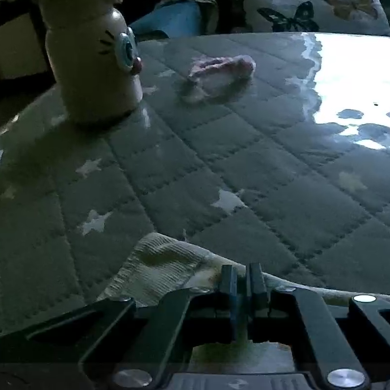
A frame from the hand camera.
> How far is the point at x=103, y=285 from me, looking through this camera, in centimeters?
19.2 centimeters.
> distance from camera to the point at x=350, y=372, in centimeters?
5.8 centimeters.
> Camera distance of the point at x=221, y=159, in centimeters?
26.1 centimeters.
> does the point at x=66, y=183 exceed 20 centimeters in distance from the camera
Yes.
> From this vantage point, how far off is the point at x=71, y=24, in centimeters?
29.0 centimeters.
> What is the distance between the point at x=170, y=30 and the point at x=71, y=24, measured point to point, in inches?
41.5 inches.
